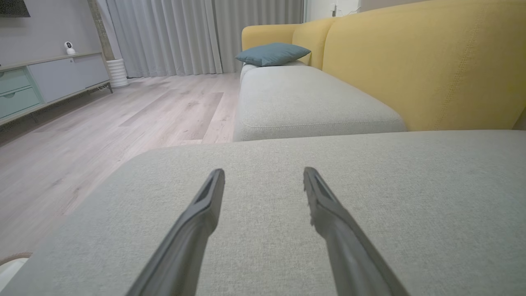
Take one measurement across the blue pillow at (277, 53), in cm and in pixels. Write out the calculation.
Real size ≈ 64.5 cm
Edges: (236, 56), (310, 52)
Size in the image = √((310 - 236)² + (56 - 52)²) = 74 px
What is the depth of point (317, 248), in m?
0.210
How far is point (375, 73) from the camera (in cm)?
83.9
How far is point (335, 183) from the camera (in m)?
0.294
